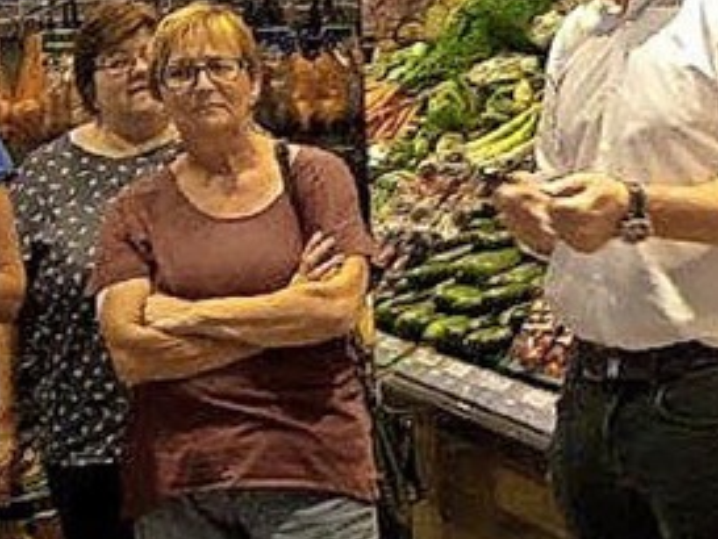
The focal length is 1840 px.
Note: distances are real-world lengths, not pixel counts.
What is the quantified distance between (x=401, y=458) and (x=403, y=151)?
7.17 feet

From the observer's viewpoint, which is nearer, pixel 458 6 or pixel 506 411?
pixel 506 411

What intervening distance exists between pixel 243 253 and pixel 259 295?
0.25 ft

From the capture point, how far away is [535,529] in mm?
4131

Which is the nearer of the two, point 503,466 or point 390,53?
point 503,466

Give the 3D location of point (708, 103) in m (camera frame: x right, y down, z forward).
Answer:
(0.48, -0.23, 2.54)

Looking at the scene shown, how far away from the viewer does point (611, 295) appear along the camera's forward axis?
260 centimetres

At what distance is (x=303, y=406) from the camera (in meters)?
2.74

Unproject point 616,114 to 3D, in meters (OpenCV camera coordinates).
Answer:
(0.37, -0.22, 2.61)

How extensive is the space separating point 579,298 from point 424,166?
262 cm

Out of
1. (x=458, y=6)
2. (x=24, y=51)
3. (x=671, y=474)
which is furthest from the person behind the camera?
(x=458, y=6)

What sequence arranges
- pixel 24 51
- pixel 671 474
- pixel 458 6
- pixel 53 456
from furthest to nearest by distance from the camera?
pixel 458 6, pixel 24 51, pixel 53 456, pixel 671 474

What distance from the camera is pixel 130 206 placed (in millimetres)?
2833

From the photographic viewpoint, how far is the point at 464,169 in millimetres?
5060

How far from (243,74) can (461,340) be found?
1.73 metres

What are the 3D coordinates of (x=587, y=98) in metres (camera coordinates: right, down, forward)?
(0.34, -0.25, 2.70)

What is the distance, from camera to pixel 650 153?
8.43ft

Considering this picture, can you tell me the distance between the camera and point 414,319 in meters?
4.68

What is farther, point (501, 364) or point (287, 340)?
point (501, 364)

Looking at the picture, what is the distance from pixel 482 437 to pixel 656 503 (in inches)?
65.2

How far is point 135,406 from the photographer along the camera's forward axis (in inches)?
111

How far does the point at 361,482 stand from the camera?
2757 millimetres

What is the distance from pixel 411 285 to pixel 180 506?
2189mm
